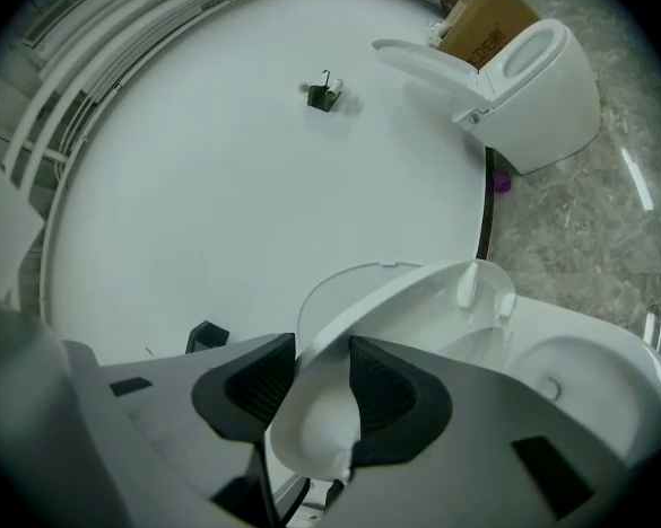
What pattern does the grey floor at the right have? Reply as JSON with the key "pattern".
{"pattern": "marbled"}
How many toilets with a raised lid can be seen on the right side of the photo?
There is one toilet with a raised lid.
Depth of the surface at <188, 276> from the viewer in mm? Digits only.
514
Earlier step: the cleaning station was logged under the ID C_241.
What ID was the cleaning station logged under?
The cleaning station was logged under the ID C_241.
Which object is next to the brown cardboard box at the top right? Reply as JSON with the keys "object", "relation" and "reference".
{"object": "white toilet", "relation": "next to", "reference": "brown cardboard box"}
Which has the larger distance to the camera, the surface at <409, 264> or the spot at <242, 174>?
spot at <242, 174>
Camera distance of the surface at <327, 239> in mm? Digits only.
601
